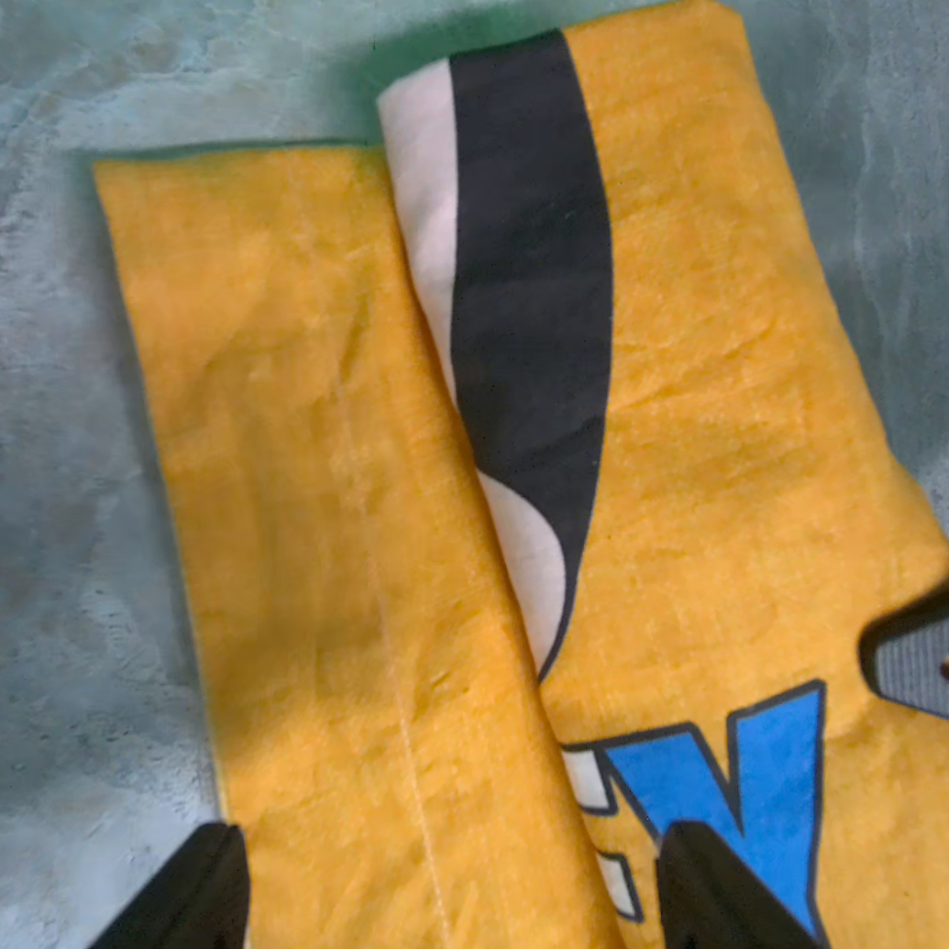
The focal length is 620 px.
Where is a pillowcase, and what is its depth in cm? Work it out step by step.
Location: (325, 478)
Endpoints: (197, 643), (926, 506)
Span in pixels = √((926 − 197)² + (643 − 506)²) = 742 px
Actual span ≈ 17.6 cm
Depth = focal length × actual span ÷ span in pixels = 620 × 17.6 ÷ 742 = 14.7 cm
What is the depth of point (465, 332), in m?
0.132
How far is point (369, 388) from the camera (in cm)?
15.7
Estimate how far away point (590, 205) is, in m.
0.134
